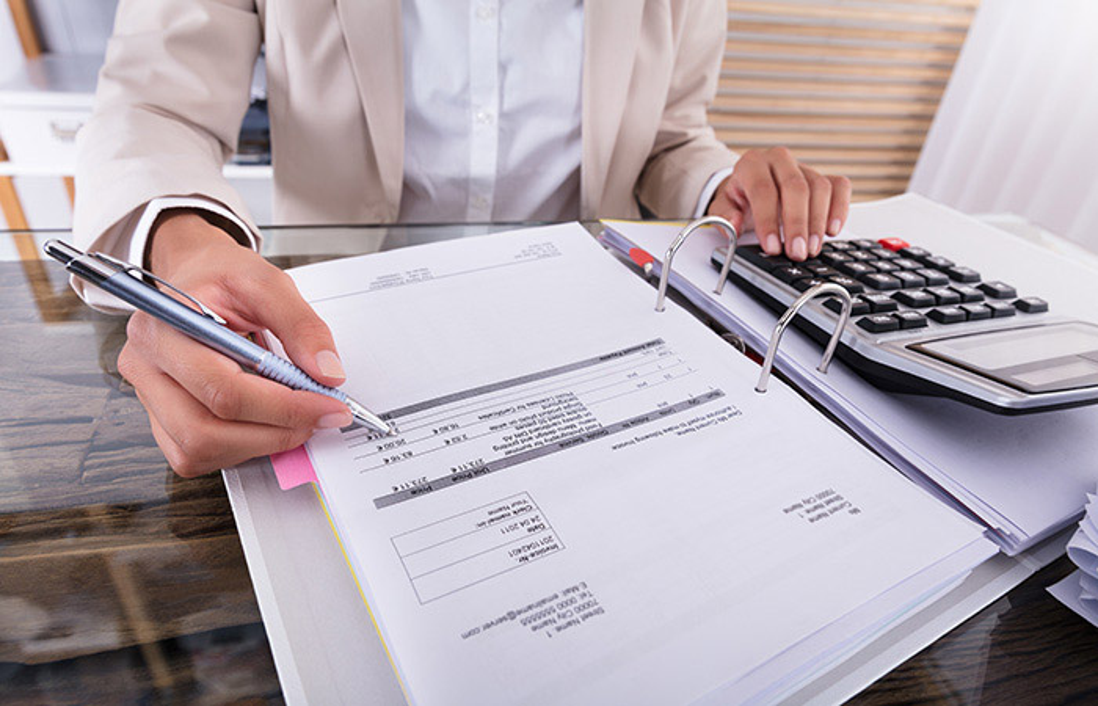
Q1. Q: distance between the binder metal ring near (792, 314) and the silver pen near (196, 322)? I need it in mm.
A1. roughly 193 mm

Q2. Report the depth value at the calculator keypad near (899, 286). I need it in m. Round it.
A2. roughly 0.31 m

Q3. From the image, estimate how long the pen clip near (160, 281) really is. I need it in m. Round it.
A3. roughly 0.05 m

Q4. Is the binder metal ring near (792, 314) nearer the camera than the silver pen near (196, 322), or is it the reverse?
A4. the silver pen

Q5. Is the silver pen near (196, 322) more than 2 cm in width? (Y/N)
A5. N

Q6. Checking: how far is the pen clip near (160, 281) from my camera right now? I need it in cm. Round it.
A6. roughly 23 cm

